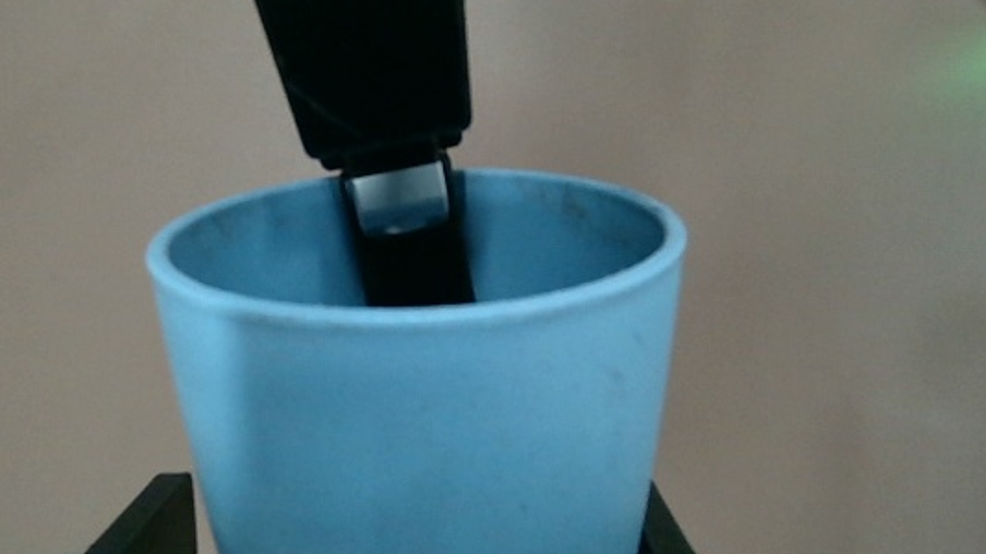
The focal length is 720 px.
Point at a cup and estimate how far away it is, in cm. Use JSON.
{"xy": [425, 477], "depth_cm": 9.4}
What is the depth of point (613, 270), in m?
0.143
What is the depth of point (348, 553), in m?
0.101
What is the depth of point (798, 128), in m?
0.590
